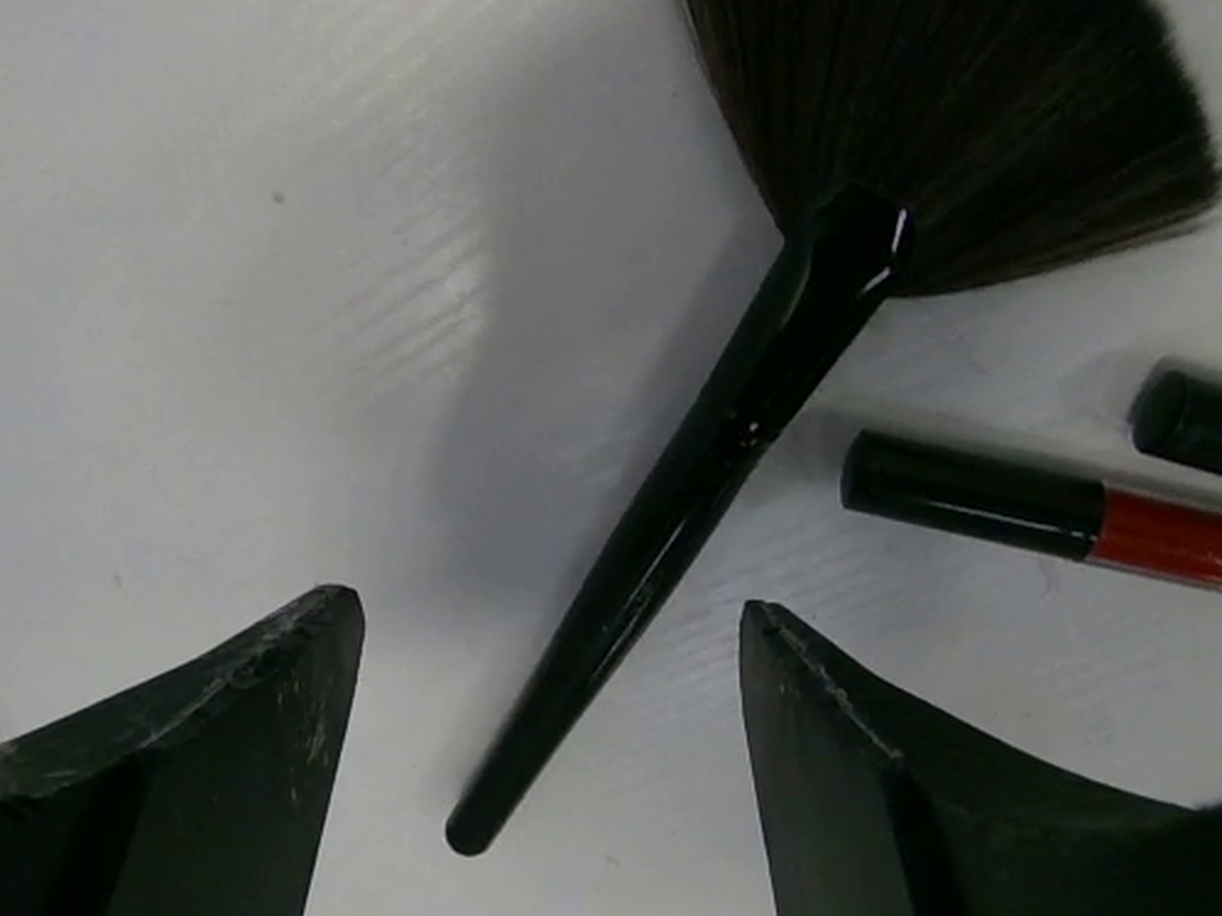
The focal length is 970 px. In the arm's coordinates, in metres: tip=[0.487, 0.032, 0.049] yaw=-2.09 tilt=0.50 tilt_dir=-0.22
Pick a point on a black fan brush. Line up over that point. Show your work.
Black fan brush: at (779, 353)
Spot straight below the gripper: (576, 539)
Error right in the picture ≈ 0.033 m
Error up in the picture ≈ 0.039 m
Picture right, in the arm's axes = (cos(yaw), sin(yaw)) = (cos(-2.09), sin(-2.09)) = (-0.496, -0.868)
Picture up, in the arm's axes = (-sin(yaw), cos(yaw)) = (0.868, -0.496)
Move = error right × picture right + error up × picture up = 0.033 × (-0.496, -0.868) + 0.039 × (0.868, -0.496) = (0.017, -0.048) m
Goal = tip + move = (0.487, 0.032) + (0.017, -0.048) = (0.504, -0.016) m
Length of the move = √(0.017² + (-0.048)²) = 0.051 m
Lined up before moving (within 0.02 m)? 0.051 ≥ 0.02, so no
